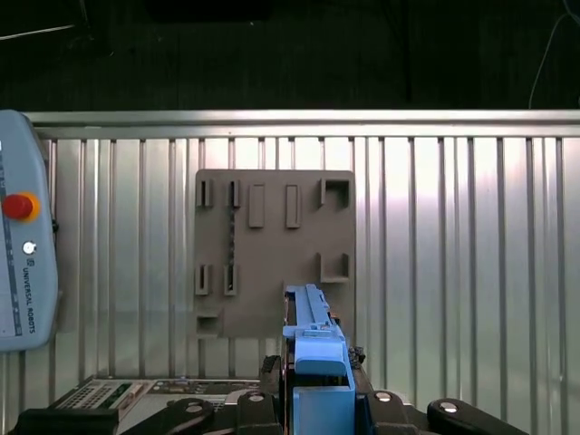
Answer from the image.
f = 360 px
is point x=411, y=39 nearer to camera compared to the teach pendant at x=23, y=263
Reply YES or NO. NO
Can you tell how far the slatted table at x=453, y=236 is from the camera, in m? 0.470
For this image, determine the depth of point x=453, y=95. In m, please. 1.295
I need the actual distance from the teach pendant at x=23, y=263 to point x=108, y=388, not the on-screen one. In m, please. 0.183
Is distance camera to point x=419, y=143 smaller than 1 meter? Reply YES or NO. YES
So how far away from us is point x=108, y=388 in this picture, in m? 0.428
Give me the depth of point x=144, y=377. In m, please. 0.464
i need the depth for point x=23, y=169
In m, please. 0.428
